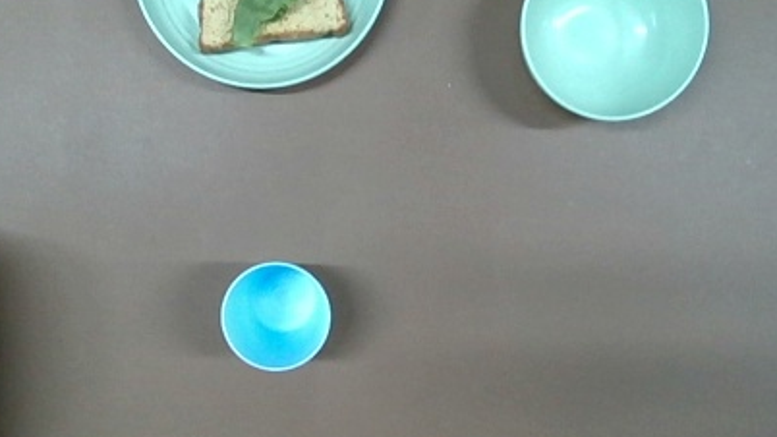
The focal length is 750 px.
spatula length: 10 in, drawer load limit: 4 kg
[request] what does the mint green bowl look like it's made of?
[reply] probably plastic
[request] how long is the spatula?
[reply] 10 in
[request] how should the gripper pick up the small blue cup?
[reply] pinch it gently by the rim
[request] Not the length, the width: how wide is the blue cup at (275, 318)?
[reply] 8.3 cm
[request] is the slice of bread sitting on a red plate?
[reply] no, the plate is pale green
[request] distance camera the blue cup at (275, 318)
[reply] 59.1 cm
